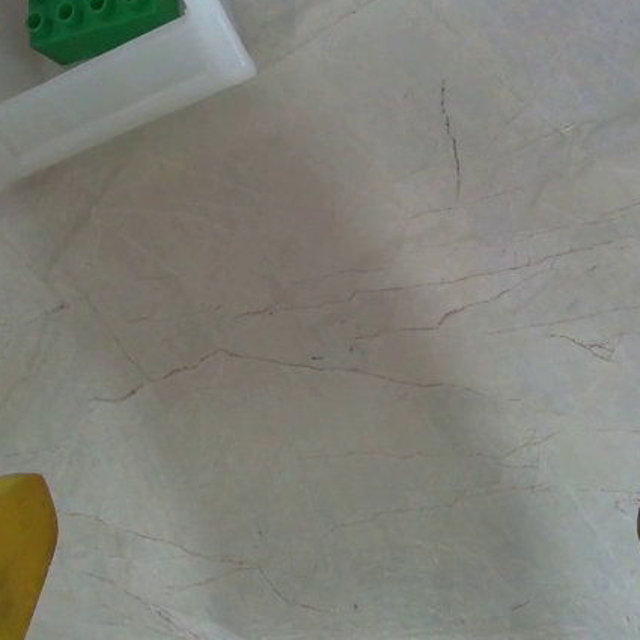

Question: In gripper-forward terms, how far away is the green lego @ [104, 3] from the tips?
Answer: 199 mm

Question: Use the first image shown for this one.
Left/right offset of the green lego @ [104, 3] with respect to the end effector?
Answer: 98 mm left

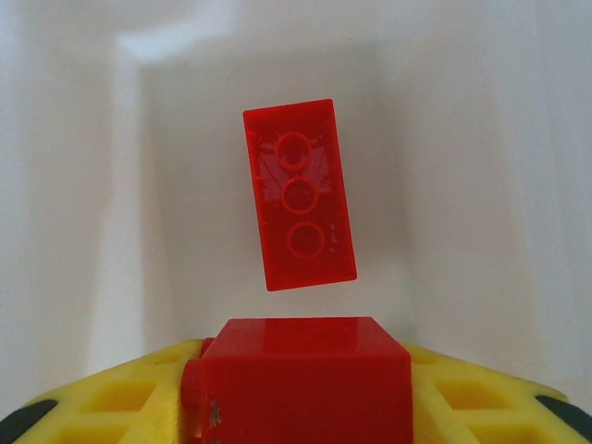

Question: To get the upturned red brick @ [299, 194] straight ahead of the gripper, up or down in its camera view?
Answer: up

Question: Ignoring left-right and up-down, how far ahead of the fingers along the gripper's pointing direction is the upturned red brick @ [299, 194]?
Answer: 49 mm

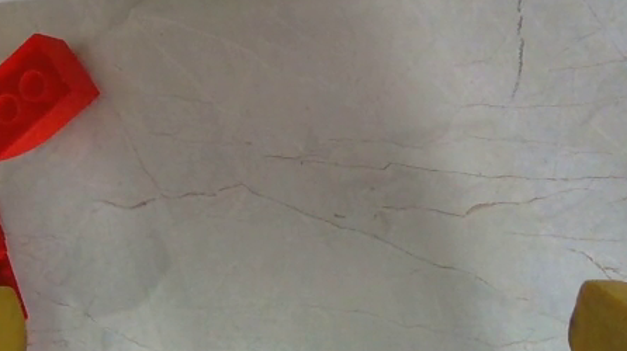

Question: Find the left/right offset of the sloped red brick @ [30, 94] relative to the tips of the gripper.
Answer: 109 mm left

